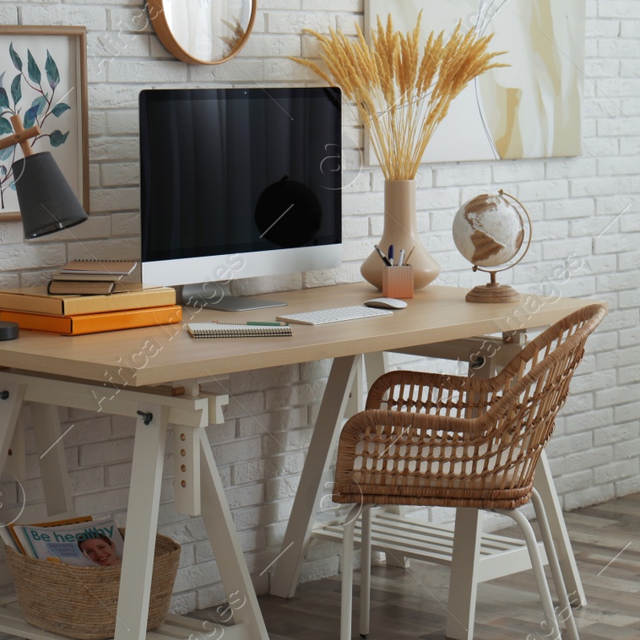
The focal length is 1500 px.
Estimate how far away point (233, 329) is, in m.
2.979
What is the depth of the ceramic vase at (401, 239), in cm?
370.1
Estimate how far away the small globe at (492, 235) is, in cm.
354.5
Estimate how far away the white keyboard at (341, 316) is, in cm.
322.1
